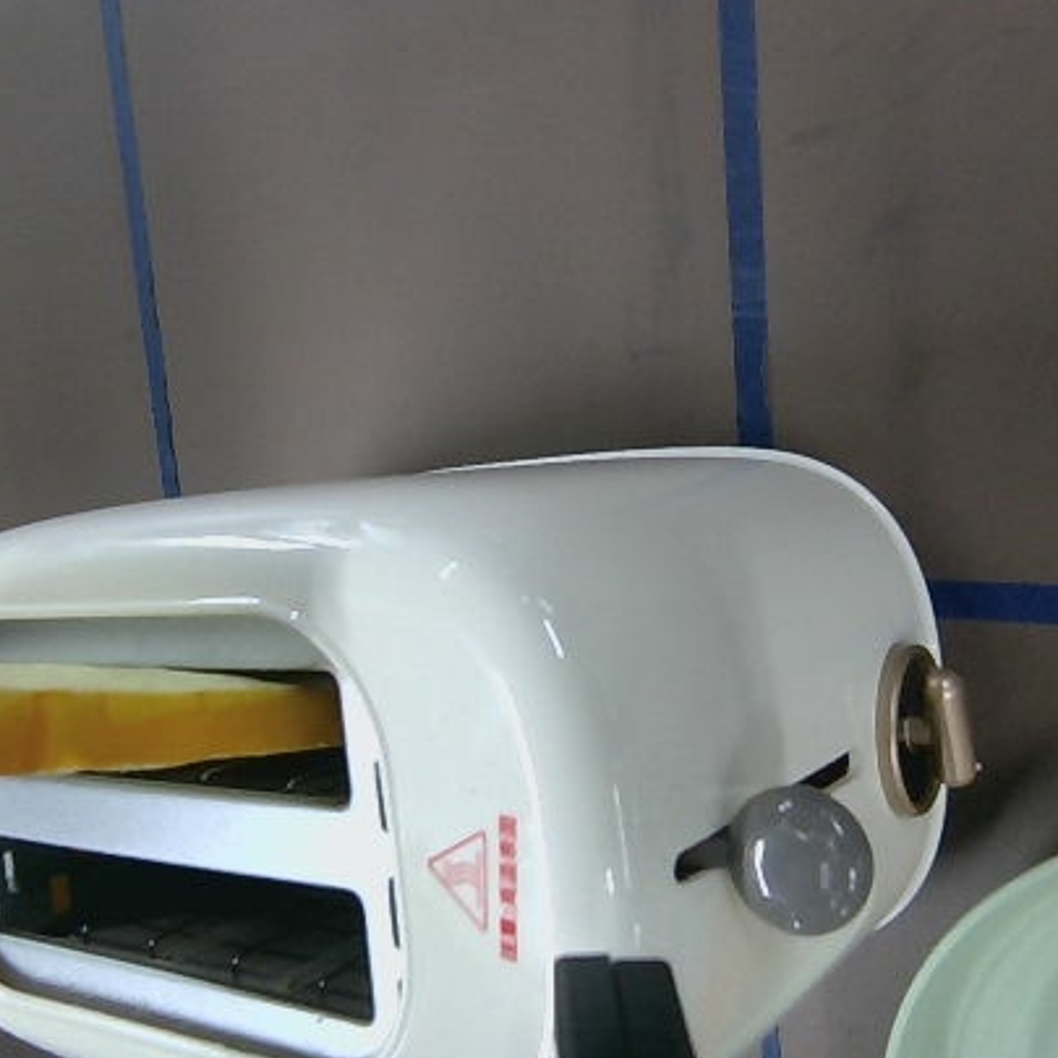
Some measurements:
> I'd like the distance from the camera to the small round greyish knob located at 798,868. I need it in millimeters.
Approx. 193 mm.
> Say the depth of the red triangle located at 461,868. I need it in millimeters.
Approx. 202 mm.
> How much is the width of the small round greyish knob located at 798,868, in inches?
Approx. 0.9 in.
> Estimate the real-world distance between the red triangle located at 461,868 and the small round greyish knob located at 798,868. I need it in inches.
Approx. 2.2 in.
